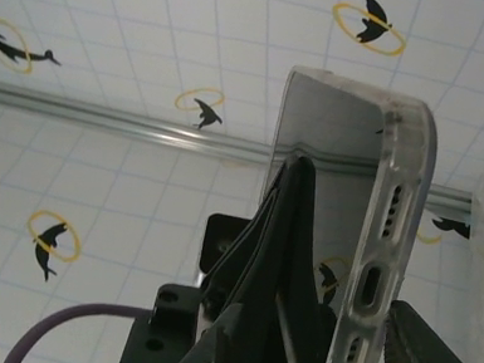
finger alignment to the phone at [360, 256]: right by 0.8 cm / up by 1.2 cm
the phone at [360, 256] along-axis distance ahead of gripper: 0.8 cm
